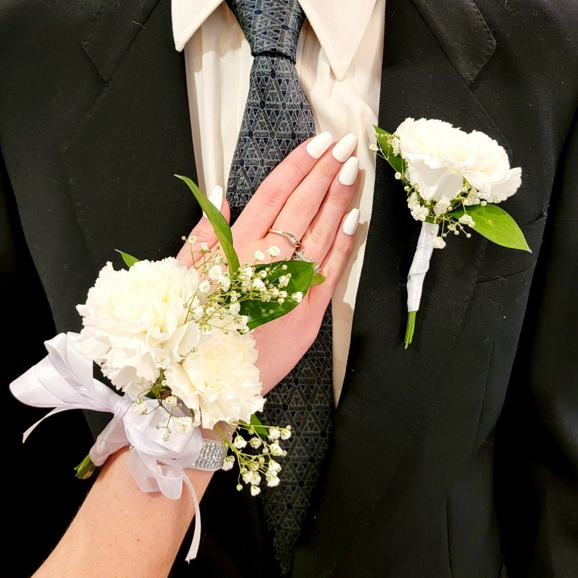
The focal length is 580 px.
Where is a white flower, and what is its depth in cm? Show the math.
Pixel: (138, 321)
Endpoints: (104, 375), (176, 259)
Apparent size = √((176 - 104)² + (375 - 259)²) = 137 px
Physical size ≈ 7.1 cm
Depth = focal length · physical size / apparent size = 580 · 7.1 / 137 = 30.1 cm
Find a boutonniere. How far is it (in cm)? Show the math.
Pixel: (449, 191)
Endpoints: (406, 347), (440, 120)
Apparent size = √((440 - 406)² + (347 - 120)²) = 230 px
Physical size ≈ 14.7 cm
Depth = focal length · physical size / apparent size = 580 · 14.7 / 230 = 37.1 cm
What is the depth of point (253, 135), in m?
0.418
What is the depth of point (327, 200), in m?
0.419
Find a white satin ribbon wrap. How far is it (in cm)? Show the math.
Pixel: (124, 426)
Endpoints: (39, 361), (198, 511)
Apparent size = √((198 - 39)² + (511 - 361)²) = 219 px
Physical size ≈ 13.3 cm
Depth = focal length · physical size / apparent size = 580 · 13.3 / 219 = 35.2 cm
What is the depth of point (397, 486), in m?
0.469
